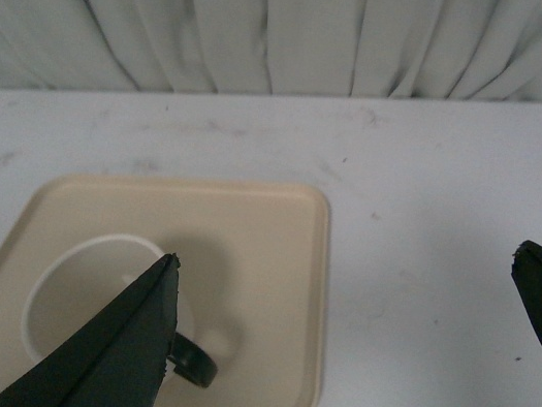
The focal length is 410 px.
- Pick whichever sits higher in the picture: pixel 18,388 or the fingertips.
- The fingertips are higher in the picture.
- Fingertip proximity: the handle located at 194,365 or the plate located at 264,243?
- The closer one is the handle.
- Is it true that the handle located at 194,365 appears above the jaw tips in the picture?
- No.
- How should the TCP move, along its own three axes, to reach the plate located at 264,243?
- Go 3.8 cm to the left, 19.3 cm down and 22.7 cm forward.
